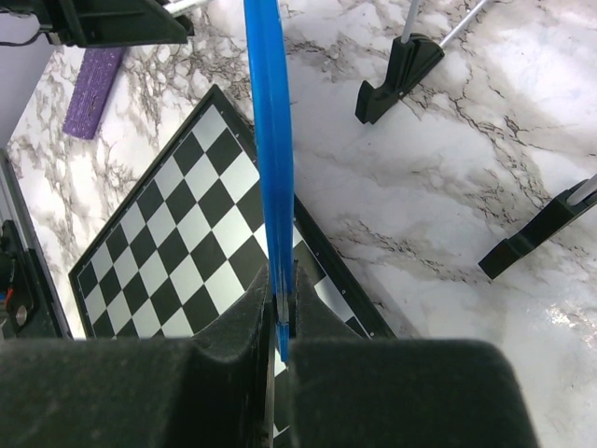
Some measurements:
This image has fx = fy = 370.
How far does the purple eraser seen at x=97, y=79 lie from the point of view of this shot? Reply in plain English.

Relative to the camera, the purple eraser seen at x=97, y=79 sits at a depth of 19.5in.

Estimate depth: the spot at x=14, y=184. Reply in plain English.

The spot at x=14, y=184 lies at roughly 25.6in from the camera.

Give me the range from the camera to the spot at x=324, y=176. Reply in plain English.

From the lens, the spot at x=324, y=176 is about 12.3in away.

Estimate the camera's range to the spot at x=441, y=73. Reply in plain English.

From where the picture was taken, the spot at x=441, y=73 is about 10.7in away.

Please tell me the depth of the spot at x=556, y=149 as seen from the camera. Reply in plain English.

Looking through the camera, the spot at x=556, y=149 is about 8.9in away.

